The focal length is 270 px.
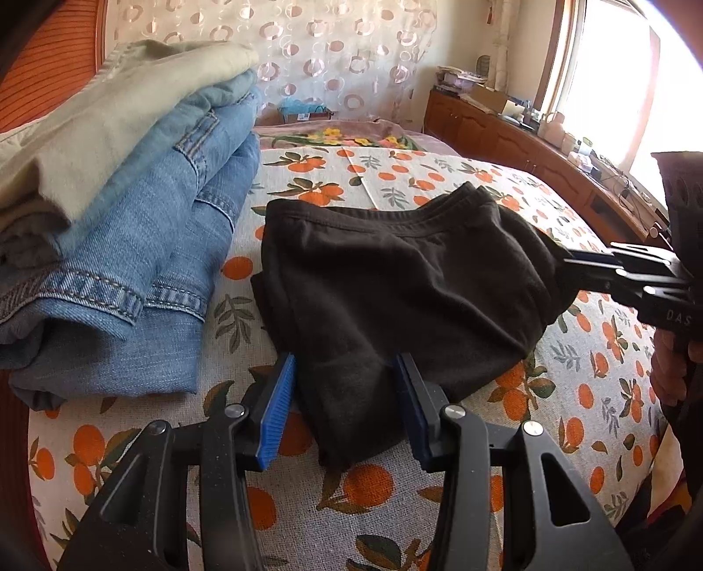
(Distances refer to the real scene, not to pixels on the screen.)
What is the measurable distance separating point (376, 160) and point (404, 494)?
31.1 centimetres

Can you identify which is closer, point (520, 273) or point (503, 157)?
point (520, 273)

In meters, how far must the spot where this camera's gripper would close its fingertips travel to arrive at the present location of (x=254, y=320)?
0.05

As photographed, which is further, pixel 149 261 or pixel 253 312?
pixel 253 312

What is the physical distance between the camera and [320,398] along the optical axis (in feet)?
0.35

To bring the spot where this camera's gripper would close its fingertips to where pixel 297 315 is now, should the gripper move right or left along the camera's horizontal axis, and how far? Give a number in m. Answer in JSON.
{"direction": "left", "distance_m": 0.021}

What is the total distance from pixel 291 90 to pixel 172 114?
6.224ft

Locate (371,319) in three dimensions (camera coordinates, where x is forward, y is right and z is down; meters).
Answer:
(0.128, 0.012, 0.011)

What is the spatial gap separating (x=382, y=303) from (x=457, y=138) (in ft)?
6.57

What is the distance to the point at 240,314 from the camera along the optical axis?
142 millimetres

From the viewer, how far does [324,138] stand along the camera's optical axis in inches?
38.64

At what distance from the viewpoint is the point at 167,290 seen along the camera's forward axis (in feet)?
0.34

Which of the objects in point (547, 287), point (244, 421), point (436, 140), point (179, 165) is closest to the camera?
point (244, 421)

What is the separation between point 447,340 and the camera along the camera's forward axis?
125 millimetres

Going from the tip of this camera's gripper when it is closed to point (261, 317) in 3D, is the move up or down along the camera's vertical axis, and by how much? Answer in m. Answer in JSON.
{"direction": "up", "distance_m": 0.023}

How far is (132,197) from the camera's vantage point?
0.07 metres

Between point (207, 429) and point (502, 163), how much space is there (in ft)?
5.92

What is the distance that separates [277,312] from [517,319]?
131 mm

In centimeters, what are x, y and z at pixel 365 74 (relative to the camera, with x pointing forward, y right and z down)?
(143.7, 14.2, -154.5)

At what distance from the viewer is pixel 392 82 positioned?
1.51m

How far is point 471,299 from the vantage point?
14.2 cm

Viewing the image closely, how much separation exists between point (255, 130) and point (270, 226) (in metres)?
1.18

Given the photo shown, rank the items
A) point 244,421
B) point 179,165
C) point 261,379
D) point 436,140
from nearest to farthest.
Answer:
point 244,421, point 179,165, point 261,379, point 436,140

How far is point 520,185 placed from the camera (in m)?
0.33

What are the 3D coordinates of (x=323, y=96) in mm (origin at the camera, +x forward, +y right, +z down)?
(1520, -148, -1381)

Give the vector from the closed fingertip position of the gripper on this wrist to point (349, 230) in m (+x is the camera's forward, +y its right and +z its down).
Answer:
(0.017, 0.002, -0.071)

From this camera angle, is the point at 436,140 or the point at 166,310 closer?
the point at 166,310
